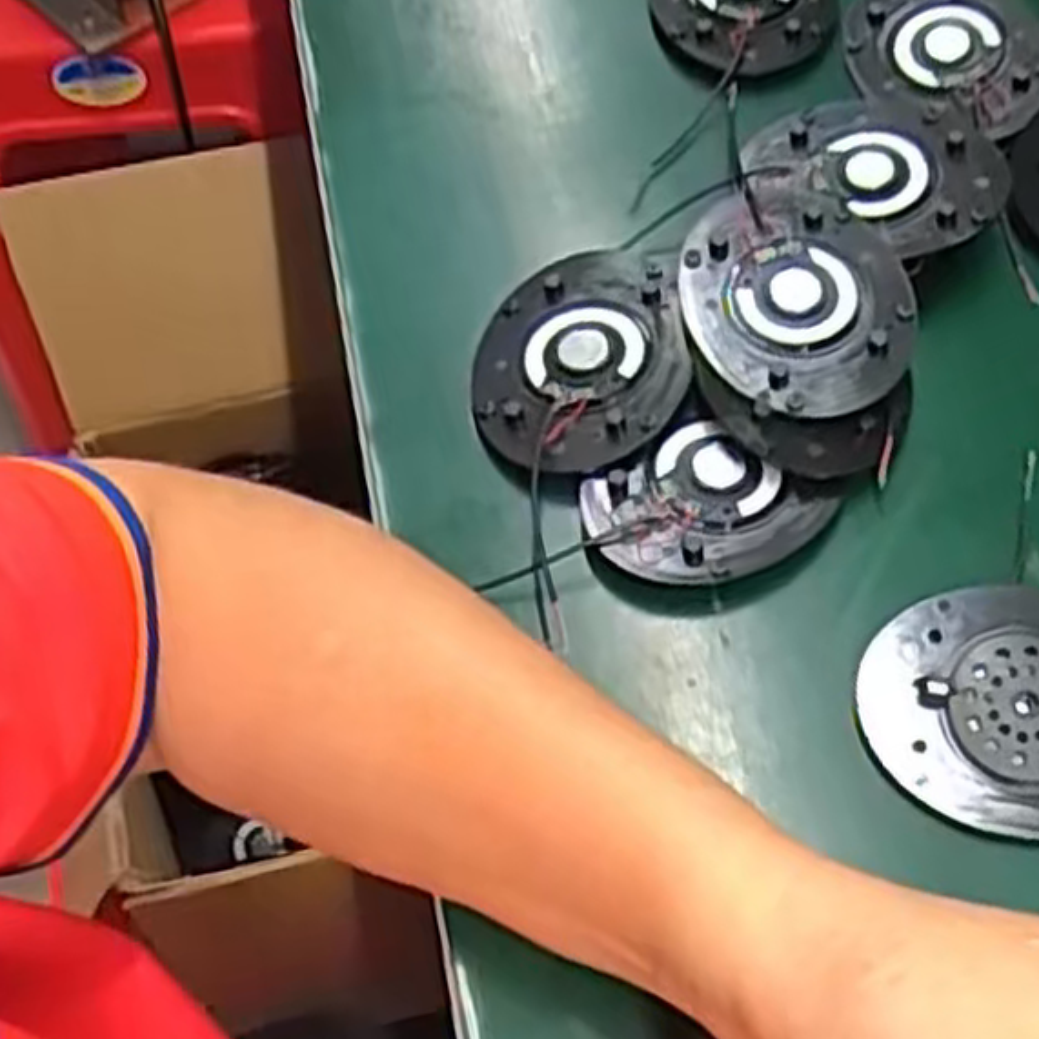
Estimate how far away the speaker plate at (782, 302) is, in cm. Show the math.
Edges: (678, 302), (916, 302)
True size ≈ 7.4 cm
Size in pixels = 916 − 678 = 238 px
Focal length ≈ 1290 px
Distance from the camera = focal length × true size ÷ size in pixels = 1290 × 7.4 ÷ 238 = 40.1 cm
